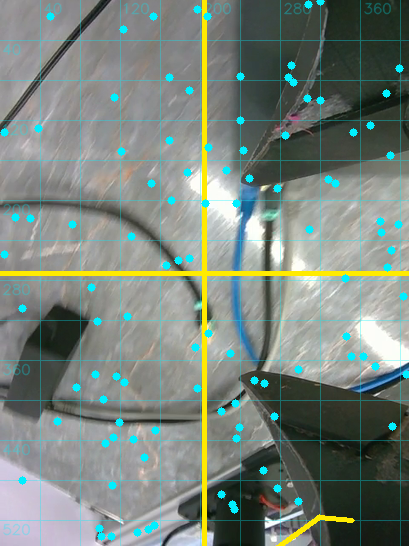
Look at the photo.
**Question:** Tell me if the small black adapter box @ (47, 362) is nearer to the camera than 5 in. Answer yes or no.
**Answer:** No.

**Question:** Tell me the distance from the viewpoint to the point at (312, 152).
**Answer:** 4.3 in or so.

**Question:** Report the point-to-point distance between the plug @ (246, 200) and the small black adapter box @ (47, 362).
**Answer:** Roughly 8.4 in in a straight line.

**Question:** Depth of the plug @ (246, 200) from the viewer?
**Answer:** It's 9.3 in away.

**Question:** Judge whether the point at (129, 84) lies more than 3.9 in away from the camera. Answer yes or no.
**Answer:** Yes.

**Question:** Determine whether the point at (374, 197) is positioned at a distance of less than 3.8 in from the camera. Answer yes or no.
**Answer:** No.

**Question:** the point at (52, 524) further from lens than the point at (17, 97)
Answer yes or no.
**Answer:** Yes.

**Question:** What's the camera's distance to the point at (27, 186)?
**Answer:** Close to 10.7 in.

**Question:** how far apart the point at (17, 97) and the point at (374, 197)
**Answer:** My estimate is 10.5 in.

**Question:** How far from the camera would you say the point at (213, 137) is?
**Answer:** Depth: 9.2 in.

